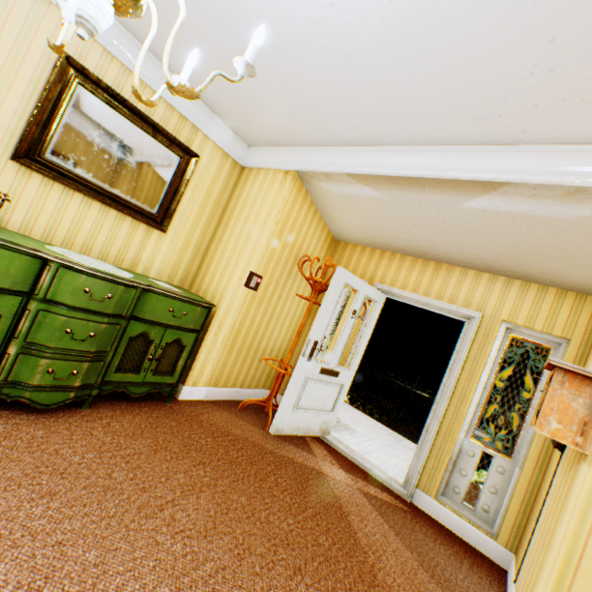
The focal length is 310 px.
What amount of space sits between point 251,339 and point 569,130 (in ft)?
12.1

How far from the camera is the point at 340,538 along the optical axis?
8.00 feet

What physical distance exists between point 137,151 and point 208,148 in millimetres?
852

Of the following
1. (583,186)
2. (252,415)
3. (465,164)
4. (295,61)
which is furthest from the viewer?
(252,415)

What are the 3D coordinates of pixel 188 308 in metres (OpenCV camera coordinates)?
(-1.11, 0.12, 3.20)

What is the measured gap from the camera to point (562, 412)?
6.43 ft

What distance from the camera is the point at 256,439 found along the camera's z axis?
347 cm

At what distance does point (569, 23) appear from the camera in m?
1.39

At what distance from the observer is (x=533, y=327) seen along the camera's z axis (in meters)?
3.34

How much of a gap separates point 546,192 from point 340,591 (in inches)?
126

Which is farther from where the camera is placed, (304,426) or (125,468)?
(304,426)

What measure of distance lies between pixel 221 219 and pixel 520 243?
344 cm

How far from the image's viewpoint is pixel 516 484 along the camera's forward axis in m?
3.12

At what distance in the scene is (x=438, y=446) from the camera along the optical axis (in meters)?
3.54

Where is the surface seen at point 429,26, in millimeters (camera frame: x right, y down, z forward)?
(720, -1462, 1654)

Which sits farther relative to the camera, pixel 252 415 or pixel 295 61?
pixel 252 415

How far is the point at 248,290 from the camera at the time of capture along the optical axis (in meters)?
3.98

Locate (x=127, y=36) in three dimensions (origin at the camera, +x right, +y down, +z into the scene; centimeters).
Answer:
(-151, -232, 274)

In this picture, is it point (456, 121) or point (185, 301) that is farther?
point (185, 301)

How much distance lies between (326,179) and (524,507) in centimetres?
401

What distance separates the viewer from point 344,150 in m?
3.09

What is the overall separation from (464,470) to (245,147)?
461 cm

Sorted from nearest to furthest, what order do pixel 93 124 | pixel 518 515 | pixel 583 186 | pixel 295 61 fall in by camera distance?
1. pixel 583 186
2. pixel 295 61
3. pixel 93 124
4. pixel 518 515
